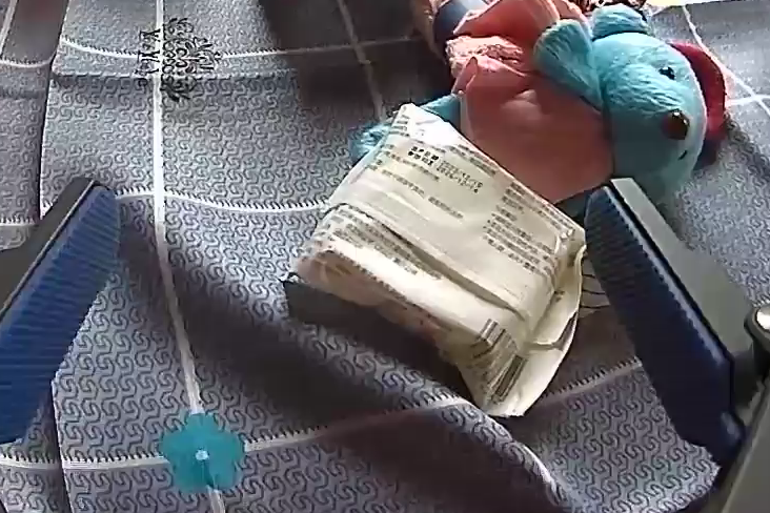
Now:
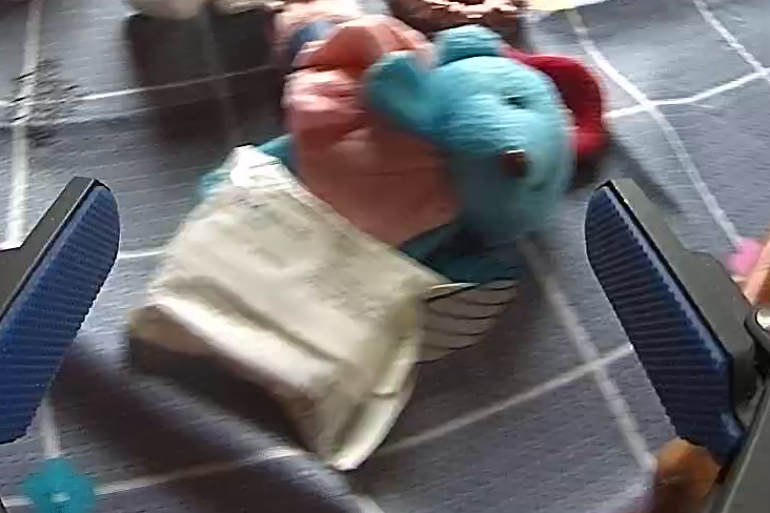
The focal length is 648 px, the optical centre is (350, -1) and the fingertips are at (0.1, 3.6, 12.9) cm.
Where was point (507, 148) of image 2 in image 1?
[670, 111]
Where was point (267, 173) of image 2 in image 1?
[433, 130]
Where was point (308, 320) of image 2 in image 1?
[482, 268]
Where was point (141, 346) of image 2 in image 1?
[305, 295]
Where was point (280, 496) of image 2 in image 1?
[445, 446]
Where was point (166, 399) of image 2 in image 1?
[330, 349]
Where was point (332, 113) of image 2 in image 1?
[504, 73]
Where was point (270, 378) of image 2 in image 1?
[445, 325]
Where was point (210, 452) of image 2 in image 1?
[374, 403]
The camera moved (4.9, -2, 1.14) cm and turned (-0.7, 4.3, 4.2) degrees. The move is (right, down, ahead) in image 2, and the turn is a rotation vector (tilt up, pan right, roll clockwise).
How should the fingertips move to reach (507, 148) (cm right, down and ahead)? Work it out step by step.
In image 1: (670, 111)
Lens distortion: too large to triangulate
Depth by eye ≈ 21.1 cm
Right of the camera ≈ 5.3 cm
Down from the camera ≈ 5.0 cm
From the fingertips = (right, down, depth) − fingertips = (5.3, 5.0, 21.1) − (0.1, 3.6, 12.9) = (5.2, 1.4, 8.2) cm
Would closing now pinch that exact spot? no
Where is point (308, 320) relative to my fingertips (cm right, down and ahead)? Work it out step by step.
In image 1: (482, 268)
Lens distortion: too large to triangulate
Depth by eye ≈ 19.2 cm
Right of the camera ≈ -1.3 cm
Down from the camera ≈ 10.4 cm
From the fingertips = (right, down, depth) − fingertips = (-1.3, 10.4, 19.2) − (0.1, 3.6, 12.9) = (-1.4, 6.8, 6.3) cm
Would closing now pinch that exact spot? no
